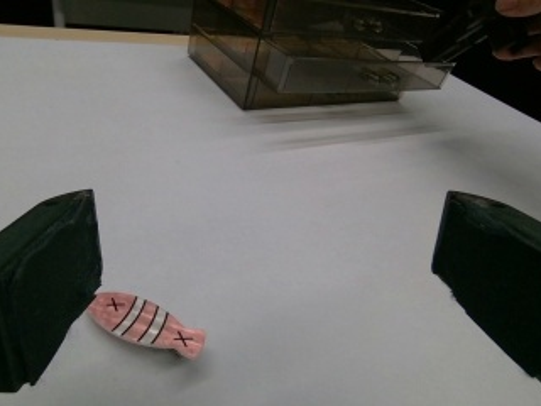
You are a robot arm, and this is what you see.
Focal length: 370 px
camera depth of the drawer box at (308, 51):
34.2 cm
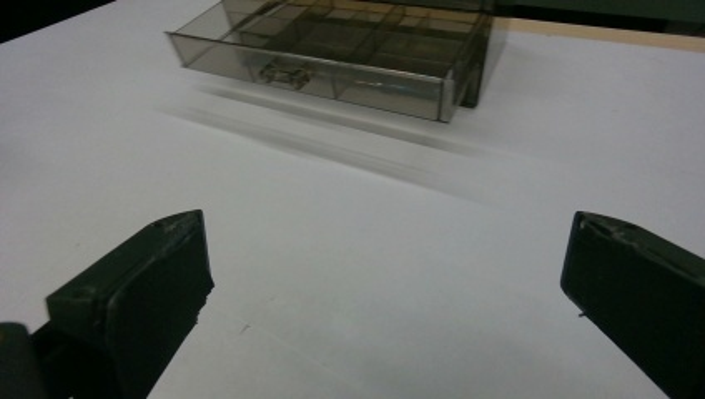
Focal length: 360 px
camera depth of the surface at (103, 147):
28.1 cm
